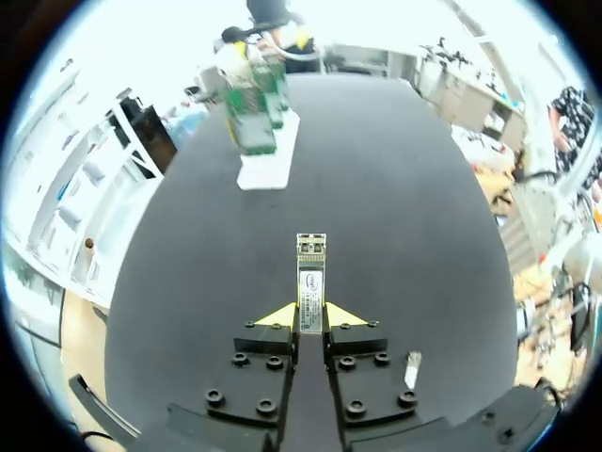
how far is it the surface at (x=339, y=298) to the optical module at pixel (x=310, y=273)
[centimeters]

12.3cm

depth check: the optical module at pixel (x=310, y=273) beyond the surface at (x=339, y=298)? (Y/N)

N

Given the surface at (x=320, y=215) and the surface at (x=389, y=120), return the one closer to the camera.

the surface at (x=320, y=215)

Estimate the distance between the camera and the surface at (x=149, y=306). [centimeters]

20.3cm

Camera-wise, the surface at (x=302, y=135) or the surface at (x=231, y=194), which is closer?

the surface at (x=231, y=194)

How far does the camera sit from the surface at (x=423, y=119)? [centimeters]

40.7cm

